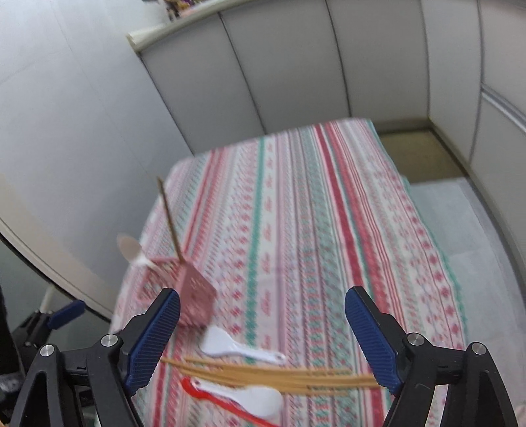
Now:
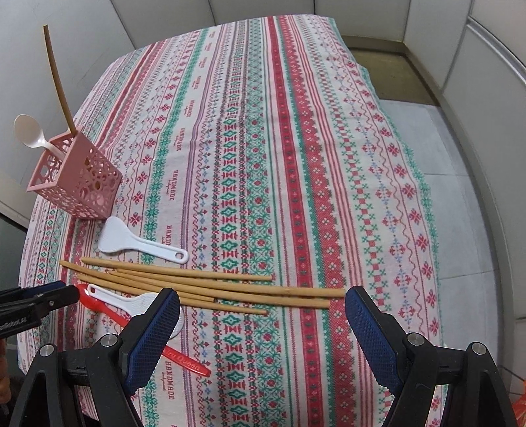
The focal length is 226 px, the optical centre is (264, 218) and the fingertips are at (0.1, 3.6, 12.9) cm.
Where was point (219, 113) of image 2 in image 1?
[296, 240]
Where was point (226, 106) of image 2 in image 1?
[301, 233]
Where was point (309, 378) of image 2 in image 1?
out of view
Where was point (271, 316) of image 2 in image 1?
[350, 395]
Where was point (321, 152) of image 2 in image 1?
[380, 272]
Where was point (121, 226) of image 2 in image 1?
[223, 334]
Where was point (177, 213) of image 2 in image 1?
[273, 326]
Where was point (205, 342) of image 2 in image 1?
[300, 417]
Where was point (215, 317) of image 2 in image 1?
[308, 399]
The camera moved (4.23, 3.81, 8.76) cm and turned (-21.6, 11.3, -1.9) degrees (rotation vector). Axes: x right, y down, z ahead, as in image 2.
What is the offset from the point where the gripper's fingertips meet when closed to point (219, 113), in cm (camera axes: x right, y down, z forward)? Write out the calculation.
In image 1: (296, 240)
Lens distortion: too large to triangulate
Estimated depth ≈ 28.2 cm
Right of the camera ≈ -6.2 cm
Down from the camera ≈ -14.5 cm
Offset = (right, down, depth) - fingertips = (-6.2, -14.5, 28.2) - (0.1, 3.6, 12.9) = (-6.3, -18.1, 15.3) cm
Between the fingers? no
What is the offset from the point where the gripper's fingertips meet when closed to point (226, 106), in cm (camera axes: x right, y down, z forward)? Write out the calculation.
In image 1: (301, 233)
Lens distortion: too large to triangulate
Estimated depth ≈ 28.6 cm
Right of the camera ≈ -5.4 cm
Down from the camera ≈ -15.6 cm
Offset = (right, down, depth) - fingertips = (-5.4, -15.6, 28.6) - (0.1, 3.6, 12.9) = (-5.5, -19.2, 15.7) cm
Between the fingers? no
